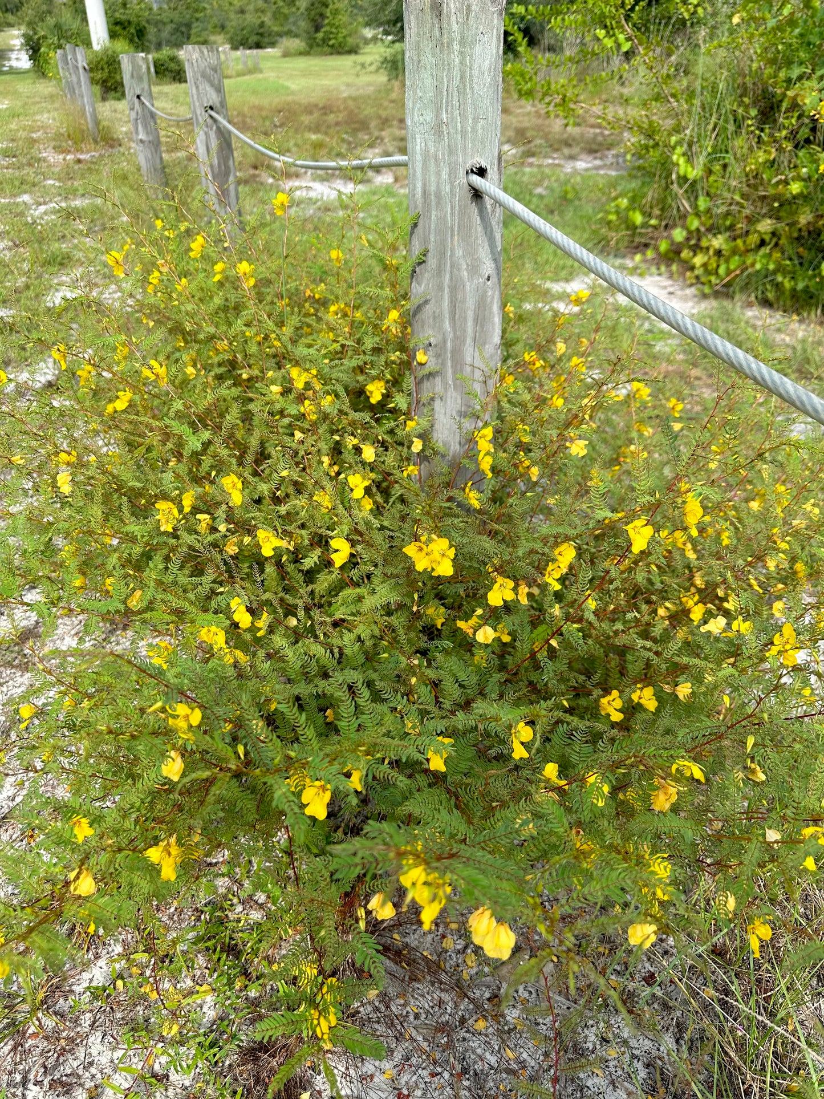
Question: Estimate the camera's range to the weathered gray post @ (x=210, y=130). Report lengths in feet. Answer in a sentence.
Answer: The depth is 9.9 ft.

Question: Distance of the spot at pixel (x=479, y=252) from the lens, in feet? Answer in a sentence.
Answer: It's about 5.7 ft away.

Question: depth of the spot at pixel (x=475, y=238)
Report lengths in feet. Tell me briefly.
Answer: Close to 5.6 ft.

Question: Could you estimate how far the spot at pixel (x=786, y=266) is from the camera, in feet? Answer in a sentence.
Answer: It's about 12.1 ft away.

Question: Depth of the spot at pixel (x=694, y=151) from the viewer, in feet? Answer in a sentence.
Answer: That's 13.1 ft.

